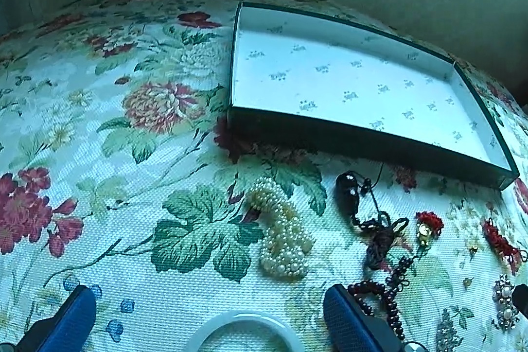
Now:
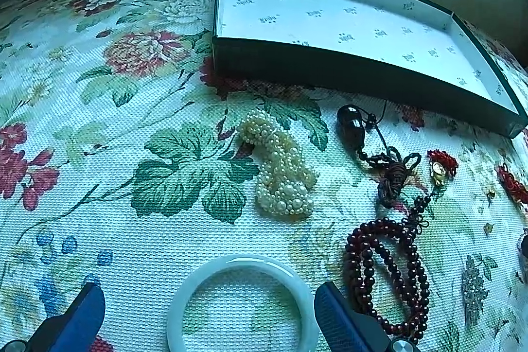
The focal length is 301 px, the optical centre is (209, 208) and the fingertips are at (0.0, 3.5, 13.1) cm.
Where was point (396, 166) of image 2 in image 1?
[385, 231]
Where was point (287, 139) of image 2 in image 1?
[290, 208]
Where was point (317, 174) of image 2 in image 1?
[314, 240]
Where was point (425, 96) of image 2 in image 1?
[419, 160]
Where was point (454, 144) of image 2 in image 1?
[443, 202]
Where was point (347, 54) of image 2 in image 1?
[350, 125]
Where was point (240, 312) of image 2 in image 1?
out of view
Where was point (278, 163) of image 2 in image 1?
[280, 231]
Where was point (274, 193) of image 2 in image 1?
[276, 257]
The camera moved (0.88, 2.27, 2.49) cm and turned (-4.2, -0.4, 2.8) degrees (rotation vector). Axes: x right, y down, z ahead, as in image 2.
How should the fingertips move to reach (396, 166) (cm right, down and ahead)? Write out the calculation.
In image 1: (385, 231)
Lens distortion: too large to triangulate
Depth ≈ 15.8 cm
Right of the camera ≈ 11.5 cm
Down from the camera ≈ -2.6 cm
From the fingertips = (right, down, depth) − fingertips = (11.5, -2.6, 15.8) − (0.0, 3.5, 13.1) = (11.5, -6.1, 2.7) cm
Would the fingertips close on that exact spot? no
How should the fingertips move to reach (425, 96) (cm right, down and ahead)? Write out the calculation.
In image 1: (419, 160)
Lens distortion: too large to triangulate
Depth ≈ 18.2 cm
Right of the camera ≈ 17.2 cm
Down from the camera ≈ -8.9 cm
From the fingertips = (right, down, depth) − fingertips = (17.2, -8.9, 18.2) − (0.0, 3.5, 13.1) = (17.2, -12.4, 5.1) cm
Would the fingertips close on that exact spot? no
